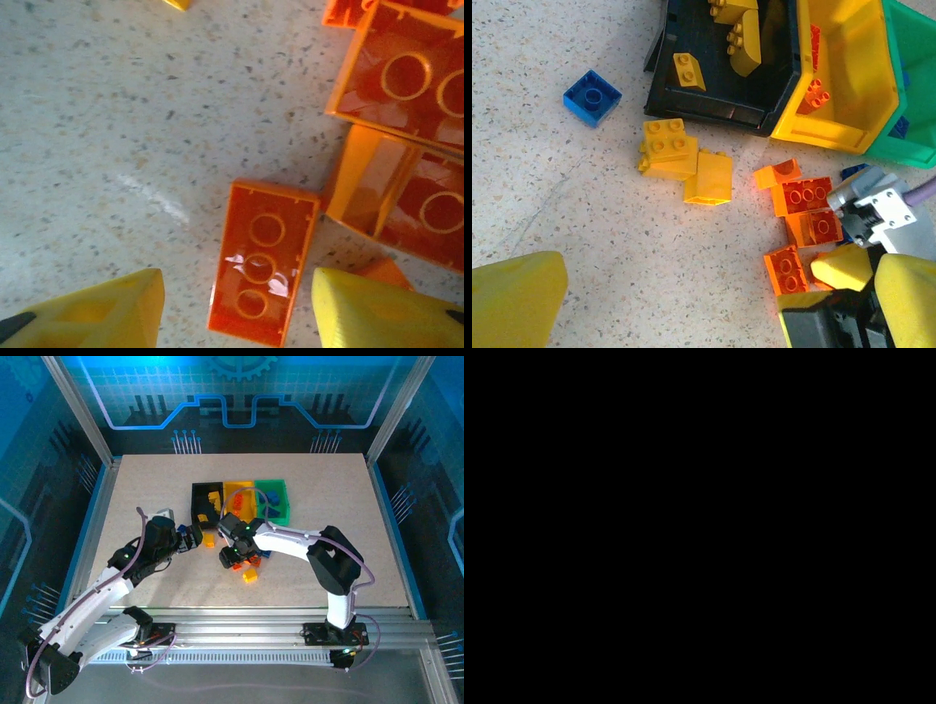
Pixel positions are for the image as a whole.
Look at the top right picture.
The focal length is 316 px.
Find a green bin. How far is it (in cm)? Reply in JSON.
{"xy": [930, 65], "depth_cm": 40.2}
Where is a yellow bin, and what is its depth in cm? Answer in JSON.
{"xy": [845, 32], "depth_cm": 37.9}
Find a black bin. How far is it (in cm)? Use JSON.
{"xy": [699, 109], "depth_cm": 26.9}
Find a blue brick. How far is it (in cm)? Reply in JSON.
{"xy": [591, 97], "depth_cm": 25.5}
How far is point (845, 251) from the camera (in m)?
0.263
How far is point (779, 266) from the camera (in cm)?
28.6
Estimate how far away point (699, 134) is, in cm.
30.2
